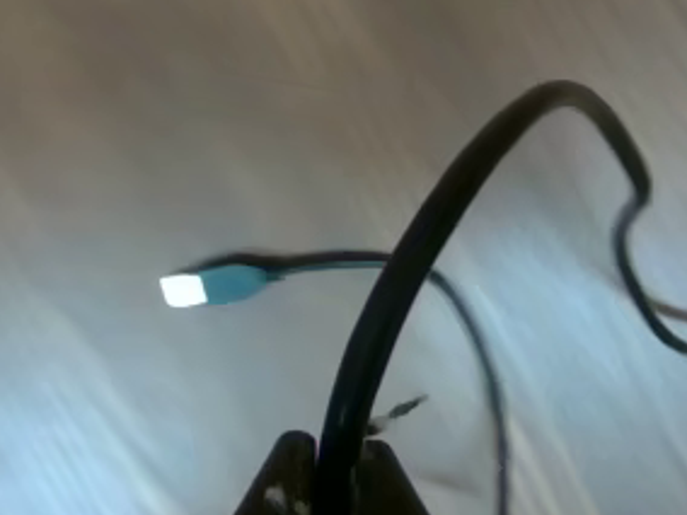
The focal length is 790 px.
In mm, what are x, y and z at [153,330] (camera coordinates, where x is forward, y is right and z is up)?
(343, -82, -31)

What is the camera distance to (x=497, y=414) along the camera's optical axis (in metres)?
0.331

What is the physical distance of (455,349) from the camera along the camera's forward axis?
32.8 centimetres

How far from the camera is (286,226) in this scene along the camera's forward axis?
0.329 metres

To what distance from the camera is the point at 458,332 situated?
1.074ft

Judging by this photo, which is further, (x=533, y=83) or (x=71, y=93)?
(x=71, y=93)

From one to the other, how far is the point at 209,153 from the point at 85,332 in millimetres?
97

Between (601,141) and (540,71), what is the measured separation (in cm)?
3.7

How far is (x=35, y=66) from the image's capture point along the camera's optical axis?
1.086 feet

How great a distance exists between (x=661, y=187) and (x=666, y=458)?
4.37 inches

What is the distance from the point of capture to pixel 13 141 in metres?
0.337

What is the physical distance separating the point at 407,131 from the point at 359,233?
4.6cm

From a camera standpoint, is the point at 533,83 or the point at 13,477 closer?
the point at 533,83

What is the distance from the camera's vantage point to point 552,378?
1.068 ft

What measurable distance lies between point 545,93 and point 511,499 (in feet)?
0.553

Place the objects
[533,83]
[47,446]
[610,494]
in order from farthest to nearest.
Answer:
[47,446] → [610,494] → [533,83]

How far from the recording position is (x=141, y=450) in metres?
0.352

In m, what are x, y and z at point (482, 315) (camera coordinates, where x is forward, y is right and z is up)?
(0.325, 0.057, -0.023)

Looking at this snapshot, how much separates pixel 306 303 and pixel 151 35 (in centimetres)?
13.0

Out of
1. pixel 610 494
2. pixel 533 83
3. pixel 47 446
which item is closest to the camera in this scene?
pixel 533 83

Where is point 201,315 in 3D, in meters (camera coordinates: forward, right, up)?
(0.339, -0.060, -0.024)

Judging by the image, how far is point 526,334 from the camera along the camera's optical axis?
1.063 feet
